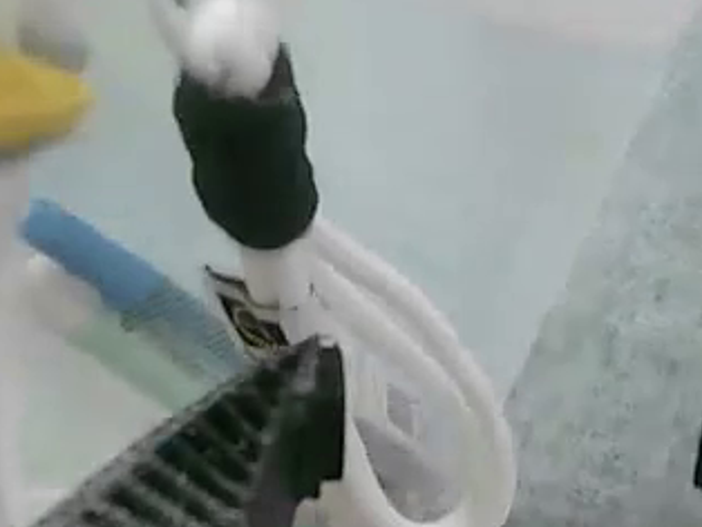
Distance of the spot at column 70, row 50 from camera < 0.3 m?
Yes.
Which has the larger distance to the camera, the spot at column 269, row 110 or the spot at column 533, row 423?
spot at column 533, row 423
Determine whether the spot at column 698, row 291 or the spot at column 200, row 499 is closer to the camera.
spot at column 200, row 499
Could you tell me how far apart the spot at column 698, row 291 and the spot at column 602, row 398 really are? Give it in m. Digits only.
0.052
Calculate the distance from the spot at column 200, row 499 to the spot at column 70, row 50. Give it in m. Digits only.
0.079
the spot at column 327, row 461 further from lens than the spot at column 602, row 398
No.
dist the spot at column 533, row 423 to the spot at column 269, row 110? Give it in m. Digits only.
0.210
